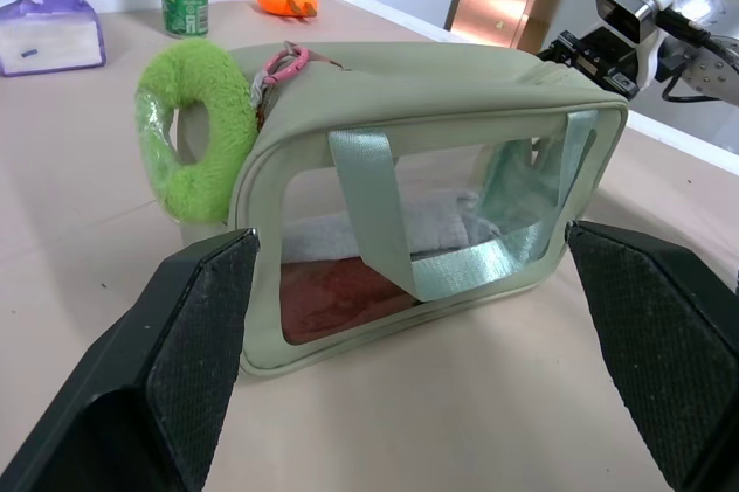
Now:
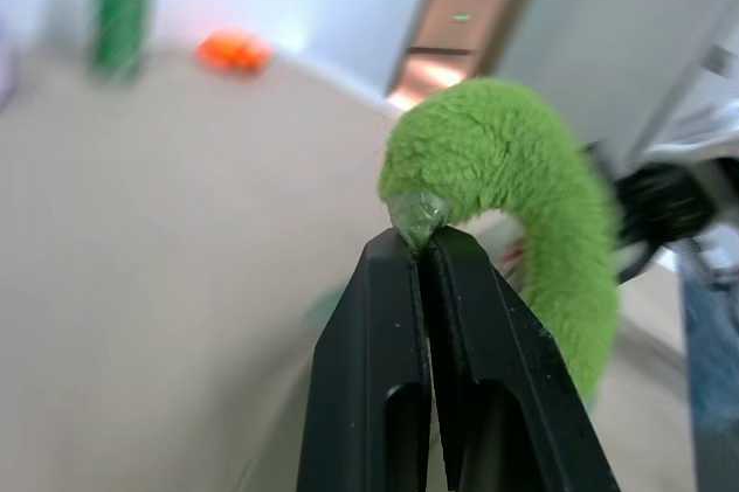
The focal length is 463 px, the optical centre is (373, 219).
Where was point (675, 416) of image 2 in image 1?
hidden
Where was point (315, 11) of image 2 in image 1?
out of view
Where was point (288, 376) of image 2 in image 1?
hidden
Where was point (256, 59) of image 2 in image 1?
[310, 1]
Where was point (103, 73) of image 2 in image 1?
[177, 26]
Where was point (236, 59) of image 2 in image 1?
[292, 3]
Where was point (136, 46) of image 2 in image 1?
out of view
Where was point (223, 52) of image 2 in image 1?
out of view
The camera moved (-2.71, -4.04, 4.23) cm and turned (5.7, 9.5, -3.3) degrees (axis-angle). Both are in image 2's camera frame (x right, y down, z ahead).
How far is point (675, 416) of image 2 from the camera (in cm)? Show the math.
Match in image 1: hidden, so can't triangulate
Estimated depth: about 36.6 cm
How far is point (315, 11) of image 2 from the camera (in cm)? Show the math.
Match in image 1: out of view, so can't triangulate
Estimated depth: about 86.4 cm
